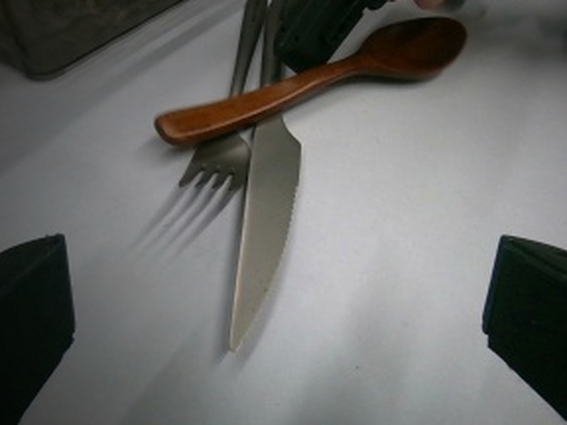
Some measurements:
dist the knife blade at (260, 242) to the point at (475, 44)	21.0 centimeters.
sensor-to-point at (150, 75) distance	20.9 centimeters.
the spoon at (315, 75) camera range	20.7 centimeters.
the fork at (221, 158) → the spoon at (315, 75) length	6.7 centimeters.
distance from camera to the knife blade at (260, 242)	14.9 centimeters.
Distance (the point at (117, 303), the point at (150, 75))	12.5 centimeters.
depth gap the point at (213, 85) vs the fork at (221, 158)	3.5 centimeters.
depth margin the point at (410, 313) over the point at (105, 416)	3.7 centimeters.
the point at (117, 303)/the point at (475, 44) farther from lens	The point at (475, 44).
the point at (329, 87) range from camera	22.4 centimeters.
